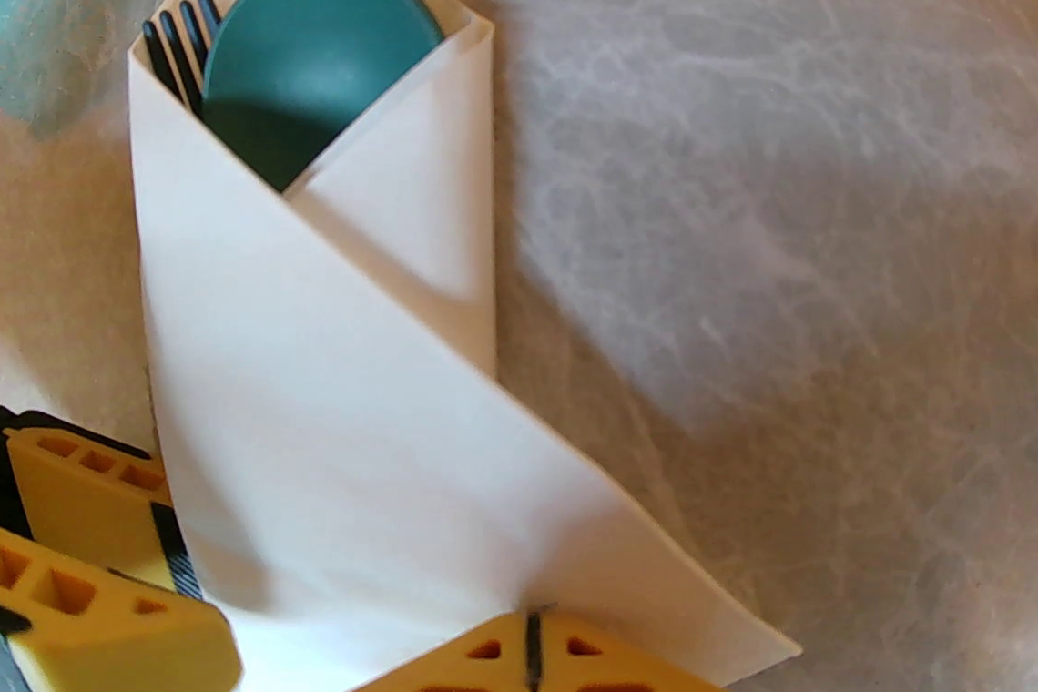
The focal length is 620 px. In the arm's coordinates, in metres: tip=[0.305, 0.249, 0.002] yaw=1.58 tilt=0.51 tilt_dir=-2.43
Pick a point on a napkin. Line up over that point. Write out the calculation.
Napkin: at (371, 501)
Going straight down, the gripper lands at: (539, 619)
Error right in the picture ≈ -0.022 m
Error up in the picture ≈ 0.022 m
Picture right, in the arm's axes = (cos(yaw), sin(yaw)) = (cos(1.58), sin(1.58)) = (-0.009, 1.000)
Picture up, in the arm's axes = (-sin(yaw), cos(yaw)) = (-1.000, -0.009)
Move = error right * picture right + error up * picture up = -0.022 * (-0.009, 1.000) + 0.022 * (-1.000, -0.009) = (-0.022, -0.022) m
Target = tip + move = (0.305, 0.249) + (-0.022, -0.022) = (0.283, 0.227) m
Length of the move = sqrt((-0.022)^2 + (-0.022)^2) = 0.031 m
Lined up before moving (within 0.02 m)? 0.031 >= 0.02, so no
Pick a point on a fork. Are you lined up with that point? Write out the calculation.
Fork: at (160, 64)
Going straight down, the gripper lands at: (539, 619)
Error right in the picture ≈ -0.060 m
Error up in the picture ≈ 0.093 m
Picture right, in the arm's axes = (cos(yaw), sin(yaw)) = (cos(1.58), sin(1.58)) = (-0.009, 1.000)
Picture up, in the arm's axes = (-sin(yaw), cos(yaw)) = (-1.000, -0.009)
Move = error right * picture right + error up * picture up = -0.060 * (-0.009, 1.000) + 0.093 * (-1.000, -0.009) = (-0.092, -0.061) m
Target = tip + move = (0.305, 0.249) + (-0.092, -0.061) = (0.213, 0.188) m
Length of the move = sqrt((-0.092)^2 + (-0.061)^2) = 0.110 m
Lined up (within 0.02 m)? 0.110 >= 0.02, so no
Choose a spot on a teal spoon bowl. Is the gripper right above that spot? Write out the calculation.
Teal spoon bowl: at (321, 35)
Going straight down, the gripper lands at: (539, 619)
Error right in the picture ≈ -0.025 m
Error up in the picture ≈ 0.088 m
Picture right, in the arm's axes = (cos(yaw), sin(yaw)) = (cos(1.58), sin(1.58)) = (-0.009, 1.000)
Picture up, in the arm's axes = (-sin(yaw), cos(yaw)) = (-1.000, -0.009)
Move = error right * picture right + error up * picture up = -0.025 * (-0.009, 1.000) + 0.088 * (-1.000, -0.009) = (-0.088, -0.026) m
Target = tip + move = (0.305, 0.249) + (-0.088, -0.026) = (0.217, 0.223) m
Length of the move = sqrt((-0.088)^2 + (-0.026)^2) = 0.092 m
Lined up (within 0.02 m)? 0.092 >= 0.02, so no
